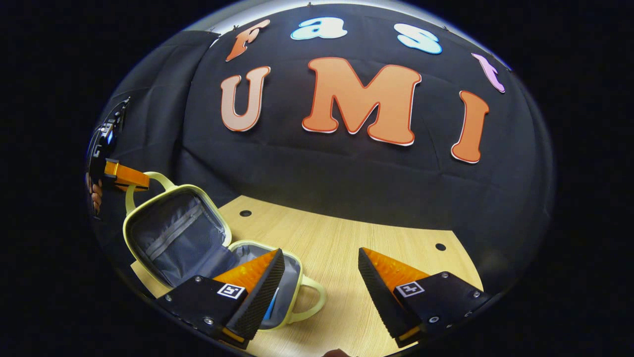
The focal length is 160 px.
What depth does the camera see the surface at (336, 202) at (m)? Return JSON.
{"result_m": 0.613}
Does the camera see the surface at (286, 167) from a shorter distance than the surface at (209, 253)? Return JSON.
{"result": false}
From the camera, how far is the surface at (389, 208) (m)? Return JSON.
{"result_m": 0.560}
Estimate the distance between the camera and the surface at (241, 226). In m, please. Return JSON.
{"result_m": 0.541}
Estimate the camera's range to the surface at (309, 164). In m, please. Return JSON.
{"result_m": 0.558}
I'm wondering how far the surface at (336, 202) is from the surface at (305, 154). In m, please. Return JSON.
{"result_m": 0.238}
Find the distance between the surface at (305, 154) and the camera. In m, please. Return JSON.
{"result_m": 0.541}
how far between the surface at (209, 253) and the surface at (309, 164)
In m, please. Return JSON.
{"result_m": 0.464}
